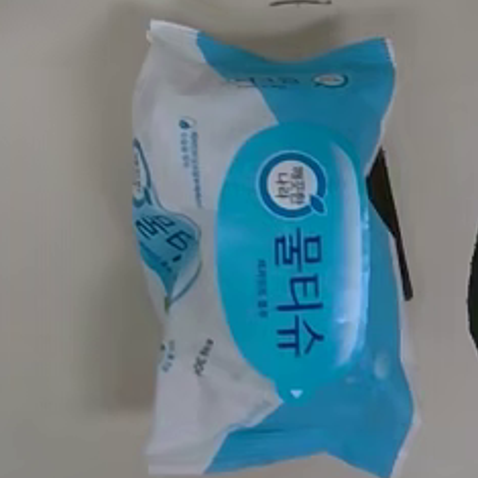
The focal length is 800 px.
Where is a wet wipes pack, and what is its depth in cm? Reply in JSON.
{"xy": [267, 249], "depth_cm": 22.4}
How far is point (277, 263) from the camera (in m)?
0.22
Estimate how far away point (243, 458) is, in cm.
25.4
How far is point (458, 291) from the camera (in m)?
0.29
